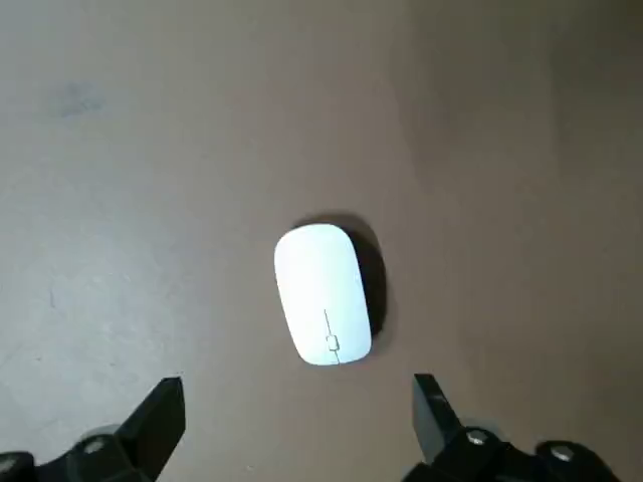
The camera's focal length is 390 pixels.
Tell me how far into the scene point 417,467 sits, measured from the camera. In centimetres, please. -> 8 cm
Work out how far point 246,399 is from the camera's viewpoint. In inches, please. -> 13 in
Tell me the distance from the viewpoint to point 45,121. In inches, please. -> 10 in
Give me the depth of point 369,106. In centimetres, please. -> 25 cm
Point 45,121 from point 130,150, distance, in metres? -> 0.06 m
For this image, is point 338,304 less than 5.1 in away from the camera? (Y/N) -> N
